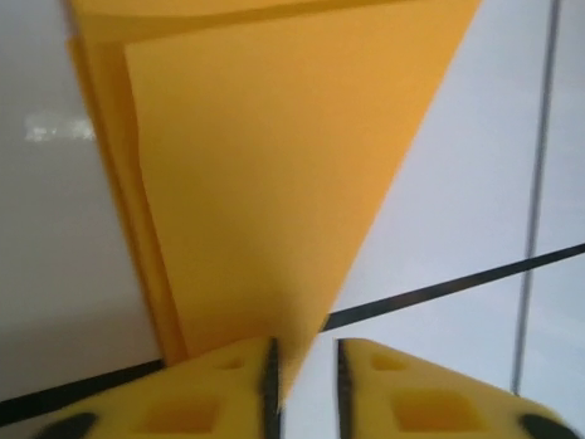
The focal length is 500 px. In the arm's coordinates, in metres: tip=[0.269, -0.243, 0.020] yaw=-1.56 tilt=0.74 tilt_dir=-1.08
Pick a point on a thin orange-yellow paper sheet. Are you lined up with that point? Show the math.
Thin orange-yellow paper sheet: pixel (273, 22)
Where the gripper would land if lowered vertically: (275, 339)
Gap right in the image ≈ 0.000 m
Gap up in the image ≈ 0.063 m
Image right, in the arm's axes = (cos(yaw), sin(yaw)) = (cos(-1.56), sin(-1.56)) = (0.011, -1.000)
Image up, in the arm's axes = (-sin(yaw), cos(yaw)) = (1.000, 0.011)
Move = gap right × image right + gap up × image up = 0.000 × (0.011, -1.000) + 0.063 × (1.000, 0.011) = (0.063, 0.001) m
Target = tip + move = (0.269, -0.243) + (0.063, 0.001) = (0.332, -0.242) m
Distance to move = √(0.063² + 0.001²) = 0.063 m
Lined up (within 0.02 m)? 0.063 ≥ 0.02, so no
